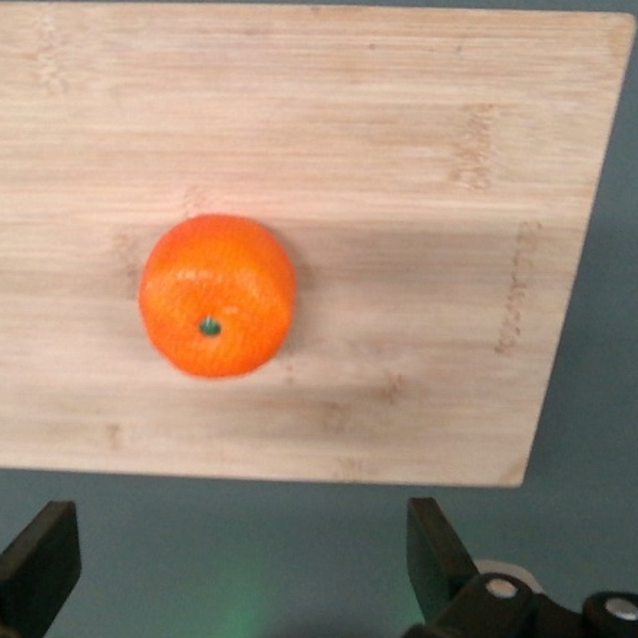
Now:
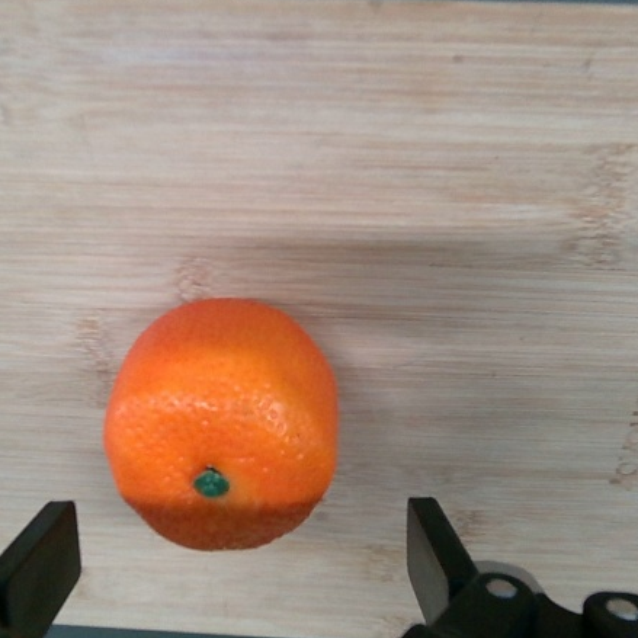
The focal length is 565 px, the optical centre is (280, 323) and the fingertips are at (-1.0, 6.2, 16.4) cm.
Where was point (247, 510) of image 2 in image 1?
[233, 344]
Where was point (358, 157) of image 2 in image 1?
[307, 115]
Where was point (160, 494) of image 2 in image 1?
[176, 335]
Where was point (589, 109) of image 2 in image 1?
[462, 80]
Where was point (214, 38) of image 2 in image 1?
[207, 33]
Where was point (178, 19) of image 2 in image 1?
[182, 20]
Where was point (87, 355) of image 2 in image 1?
[121, 260]
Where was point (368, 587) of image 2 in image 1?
[326, 437]
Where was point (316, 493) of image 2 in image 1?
[278, 336]
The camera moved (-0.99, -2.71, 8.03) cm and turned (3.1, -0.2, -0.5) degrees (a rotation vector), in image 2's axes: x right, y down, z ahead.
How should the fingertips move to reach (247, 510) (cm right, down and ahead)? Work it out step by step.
Match in image 1: (233, 344)
Lens distortion: small
Corrected for the turn = (233, 344) rotated by (-3.1, 0.2, 0.5) degrees = (235, 374)
Disparity in y = 374 − 510 = -136 px
Pixels from centre = 374 − 323 = 51 px
Depth = (focal length × move down − pixels from centre × move ahead) / disparity = (565 × (-2.71) − 51 × 8.03) / (-136) = (-1531.15 − 409.53) / (-136) = -1940.68 / (-136) = 14.3 cm
Right of the camera = (x − centre x) × depth / focal length = (247 − 280) × 14.3 / 565 = -0.8 cm
Down from the camera = (y − centre y) × depth / focal length = (510 − 323) × 14.3 / 565 = 4.7 cm
Offset = (right, down, depth) − fingertips = (-0.8, 4.7, 14.3) − (-1.0, 6.2, 16.4) = (0.2, -1.5, -2.1) cm
Between the fingers? maybe
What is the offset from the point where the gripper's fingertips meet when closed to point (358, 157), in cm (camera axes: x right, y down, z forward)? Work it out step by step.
Match in image 1: (307, 115)
Lens distortion: small
Corrected for the turn = (307, 115) rotated by (-3.1, 0.2, 0.5) degrees = (310, 149)
Disparity in x = 310 − 358 = -48 px
Pixels from centre = 310 − 280 = 30 px
Depth = (focal length × move right − pixels from centre × move ahead) / disparity = (565 × (-0.99) − 30 × 8.03) / (-48) = (-559.35 − 240.9) / (-48) = -800.25 / (-48) = 16.7 cm
Right of the camera = (x − centre x) × depth / focal length = (358 − 280) × 16.7 / 565 = 2.3 cm
Down from the camera = (y − centre y) × depth / focal length = (157 − 323) × 16.7 / 565 = -4.9 cm
Offset = (right, down, depth) − fingertips = (2.3, -4.9, 16.7) − (-1.0, 6.2, 16.4) = (3.3, -11.1, 0.3) cm
Between the fingers? no
